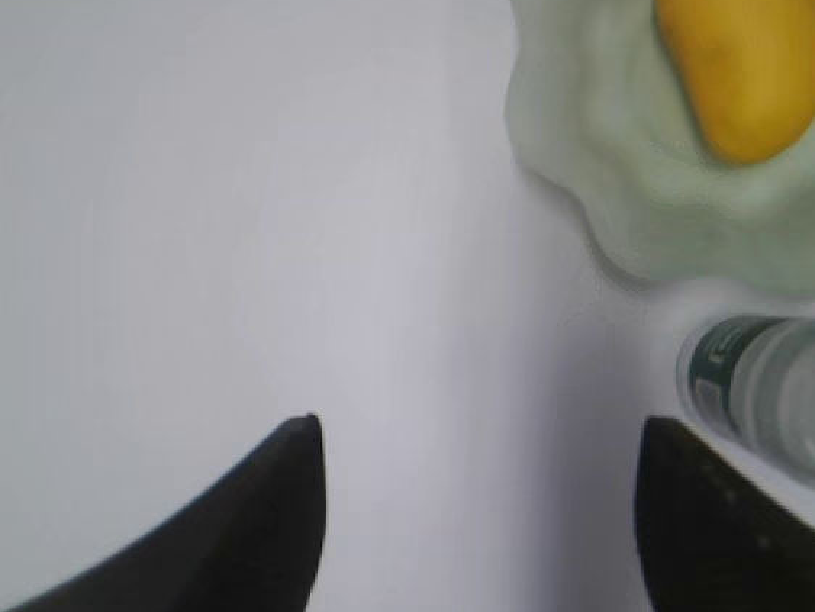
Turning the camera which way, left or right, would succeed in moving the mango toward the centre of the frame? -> right
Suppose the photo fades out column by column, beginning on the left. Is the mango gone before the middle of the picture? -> no
